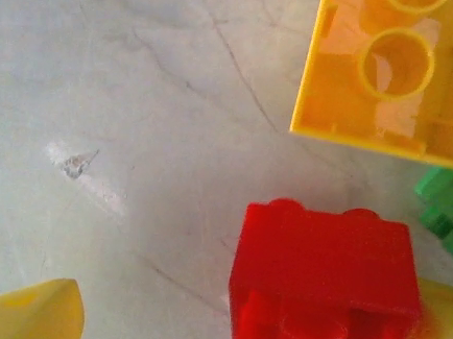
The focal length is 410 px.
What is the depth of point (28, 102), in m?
0.112
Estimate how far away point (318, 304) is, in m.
0.068
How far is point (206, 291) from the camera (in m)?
0.108
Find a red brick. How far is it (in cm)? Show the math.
Pixel: (324, 300)
Endpoints: (230, 296), (419, 296)
Apparent size = 419 - 230 = 189 px
True size ≈ 3.1 cm
Distance = focal length * true size / apparent size = 410 * 3.1 / 189 = 6.7 cm
